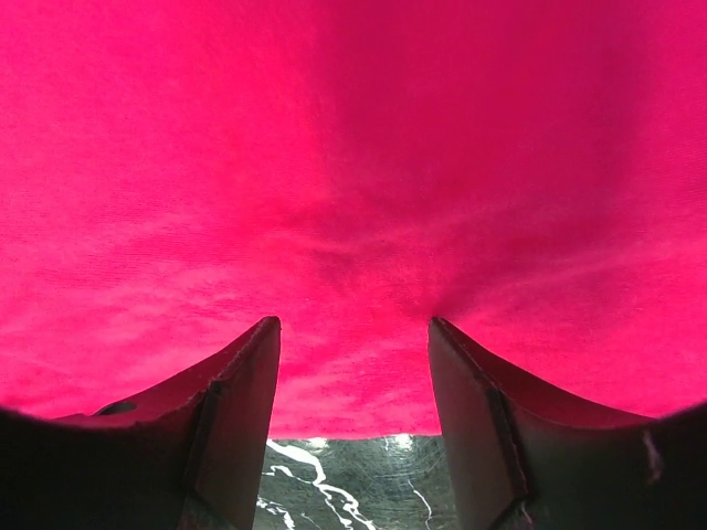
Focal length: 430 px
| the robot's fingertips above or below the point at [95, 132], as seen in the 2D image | Below. |
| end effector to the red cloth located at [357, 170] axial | 2.4 centimeters. |
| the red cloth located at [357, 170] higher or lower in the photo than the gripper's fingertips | Higher. |
